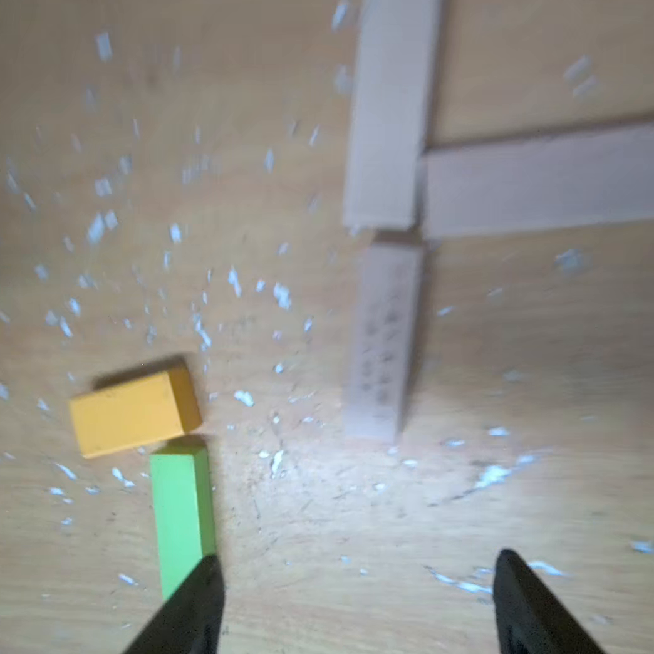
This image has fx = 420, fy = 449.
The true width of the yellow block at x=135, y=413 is 29 millimetres.
